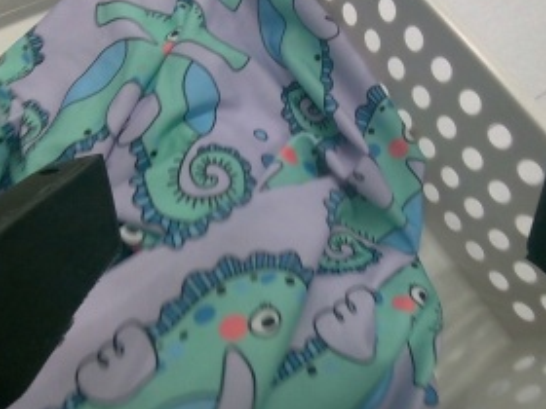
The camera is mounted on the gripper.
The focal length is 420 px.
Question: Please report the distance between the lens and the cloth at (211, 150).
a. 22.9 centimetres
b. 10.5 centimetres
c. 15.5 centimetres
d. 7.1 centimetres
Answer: c

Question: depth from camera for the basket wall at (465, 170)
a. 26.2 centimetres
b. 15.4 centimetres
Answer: b

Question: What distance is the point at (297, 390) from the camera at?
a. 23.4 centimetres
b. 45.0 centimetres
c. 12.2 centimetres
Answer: c

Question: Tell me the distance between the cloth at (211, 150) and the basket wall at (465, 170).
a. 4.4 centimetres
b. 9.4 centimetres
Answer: b

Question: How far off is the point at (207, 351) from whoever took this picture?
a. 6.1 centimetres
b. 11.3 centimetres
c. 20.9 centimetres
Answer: b

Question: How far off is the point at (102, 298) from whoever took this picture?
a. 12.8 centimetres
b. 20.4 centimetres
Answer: a

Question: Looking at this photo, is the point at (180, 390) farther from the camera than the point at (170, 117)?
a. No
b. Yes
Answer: a

